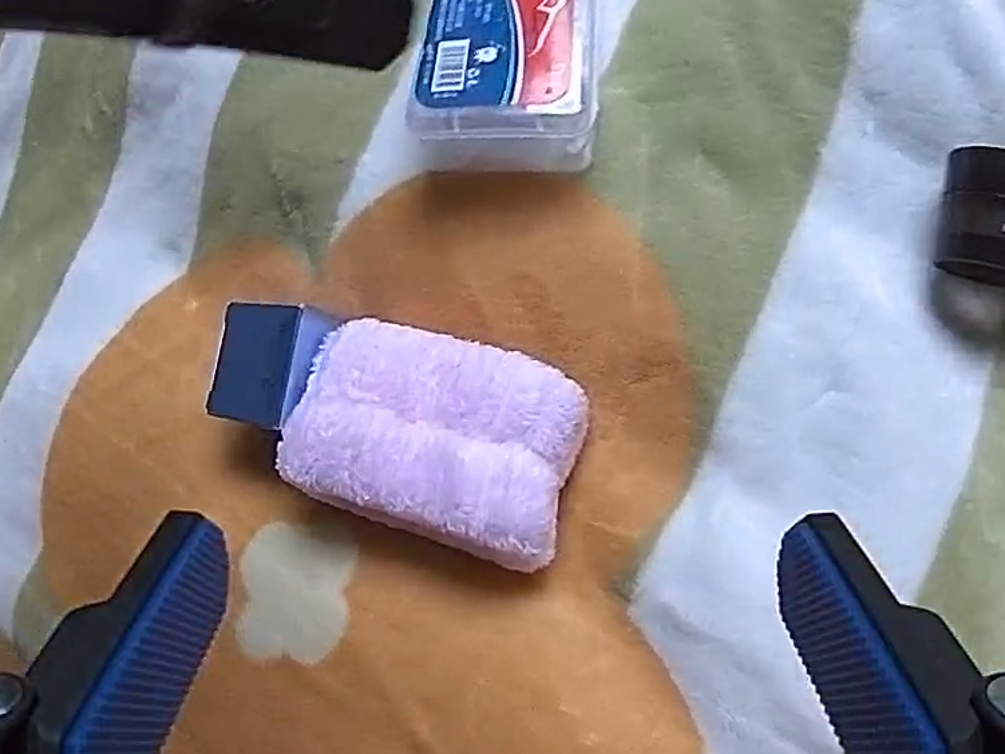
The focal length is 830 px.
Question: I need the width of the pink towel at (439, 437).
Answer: Roughly 5 centimeters.

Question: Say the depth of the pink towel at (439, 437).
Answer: Roughly 20 centimeters.

